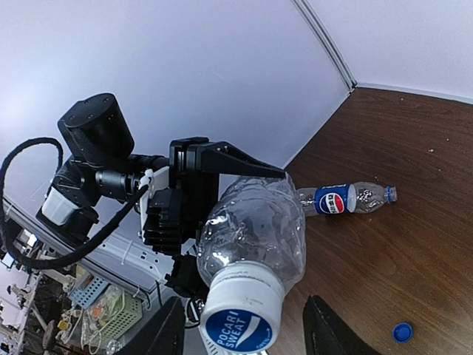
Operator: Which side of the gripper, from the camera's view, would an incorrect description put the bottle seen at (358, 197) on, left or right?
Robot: Left
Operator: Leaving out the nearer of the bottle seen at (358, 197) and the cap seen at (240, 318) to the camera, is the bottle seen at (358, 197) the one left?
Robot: Yes
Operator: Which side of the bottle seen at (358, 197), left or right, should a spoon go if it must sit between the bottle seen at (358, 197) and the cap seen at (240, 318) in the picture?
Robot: Left
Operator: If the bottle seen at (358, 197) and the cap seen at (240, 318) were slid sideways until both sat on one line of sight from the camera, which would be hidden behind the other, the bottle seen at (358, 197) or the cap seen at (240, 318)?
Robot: The bottle
